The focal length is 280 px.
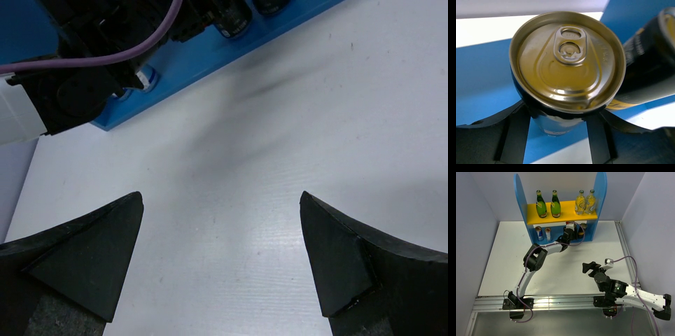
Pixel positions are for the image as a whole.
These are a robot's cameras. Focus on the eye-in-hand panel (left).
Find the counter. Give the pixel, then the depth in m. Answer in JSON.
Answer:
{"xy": [280, 126], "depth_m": 0.339}

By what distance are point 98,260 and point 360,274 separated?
3.53 inches

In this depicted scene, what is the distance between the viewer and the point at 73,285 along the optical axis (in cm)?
8.6

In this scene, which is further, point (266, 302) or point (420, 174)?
point (266, 302)

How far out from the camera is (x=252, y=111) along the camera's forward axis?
0.373 metres

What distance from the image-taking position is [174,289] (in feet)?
1.122

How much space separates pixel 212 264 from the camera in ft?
1.065

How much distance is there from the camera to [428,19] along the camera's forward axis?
28.4cm

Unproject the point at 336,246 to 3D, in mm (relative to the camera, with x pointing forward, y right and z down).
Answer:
(96, 38, 28)

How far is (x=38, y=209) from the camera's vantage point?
24.63 inches

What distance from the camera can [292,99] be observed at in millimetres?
343

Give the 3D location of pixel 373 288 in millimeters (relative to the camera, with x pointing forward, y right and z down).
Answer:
(72, 38, 32)

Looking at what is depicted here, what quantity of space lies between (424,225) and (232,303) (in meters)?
0.200

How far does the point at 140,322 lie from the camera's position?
354 mm

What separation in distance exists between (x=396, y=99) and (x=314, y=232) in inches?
8.68

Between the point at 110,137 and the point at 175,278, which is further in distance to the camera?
the point at 110,137

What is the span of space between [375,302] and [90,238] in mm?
91

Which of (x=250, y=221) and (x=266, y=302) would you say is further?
(x=250, y=221)
